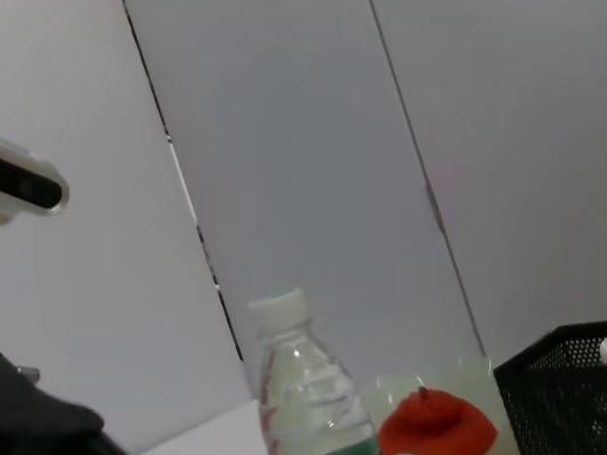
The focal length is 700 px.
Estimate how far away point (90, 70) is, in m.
0.918
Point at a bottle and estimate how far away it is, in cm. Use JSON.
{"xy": [318, 430], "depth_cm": 35.7}
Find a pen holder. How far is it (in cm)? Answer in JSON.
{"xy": [571, 418], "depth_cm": 32.8}
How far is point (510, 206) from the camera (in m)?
0.578
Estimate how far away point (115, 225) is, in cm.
90.4
